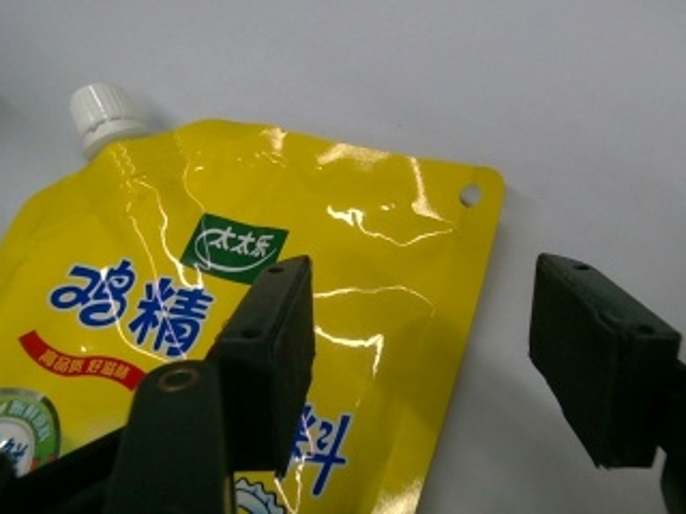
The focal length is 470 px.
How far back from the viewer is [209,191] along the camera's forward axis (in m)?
0.157

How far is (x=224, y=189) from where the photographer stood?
15.7 centimetres

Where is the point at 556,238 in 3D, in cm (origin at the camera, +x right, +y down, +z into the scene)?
(6.8, -0.6, 14.2)

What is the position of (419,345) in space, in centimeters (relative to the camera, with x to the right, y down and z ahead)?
(2.1, 2.4, 12.5)

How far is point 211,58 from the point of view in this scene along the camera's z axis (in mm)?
186

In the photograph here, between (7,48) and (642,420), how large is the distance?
0.256 metres

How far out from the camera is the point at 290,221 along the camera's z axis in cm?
14.7

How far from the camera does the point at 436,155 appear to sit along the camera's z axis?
15.8 cm

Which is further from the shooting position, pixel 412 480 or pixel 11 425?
pixel 11 425

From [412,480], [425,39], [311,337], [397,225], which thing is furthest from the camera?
[425,39]

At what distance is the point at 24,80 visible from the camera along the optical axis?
0.650ft

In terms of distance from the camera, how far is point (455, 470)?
12.8 cm

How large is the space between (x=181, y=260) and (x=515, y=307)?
0.105 m

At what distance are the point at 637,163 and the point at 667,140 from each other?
0.54 inches

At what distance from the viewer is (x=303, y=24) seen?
18.4cm

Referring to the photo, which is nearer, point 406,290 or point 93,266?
point 406,290

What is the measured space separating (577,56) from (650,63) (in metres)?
0.025

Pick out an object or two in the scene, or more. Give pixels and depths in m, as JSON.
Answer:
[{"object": "pouch", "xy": [198, 322], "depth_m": 0.145}]
